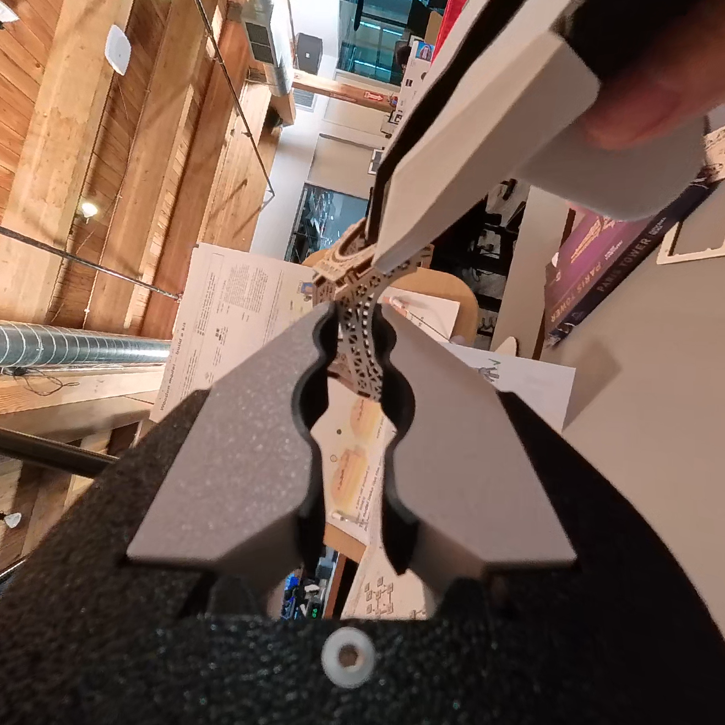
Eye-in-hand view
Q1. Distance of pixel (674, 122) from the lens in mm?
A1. about 84 millimetres

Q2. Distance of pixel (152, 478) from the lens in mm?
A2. about 76 millimetres

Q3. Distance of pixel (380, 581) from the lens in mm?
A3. about 466 millimetres

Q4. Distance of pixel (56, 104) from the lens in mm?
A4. about 3019 millimetres

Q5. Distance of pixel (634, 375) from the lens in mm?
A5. about 323 millimetres

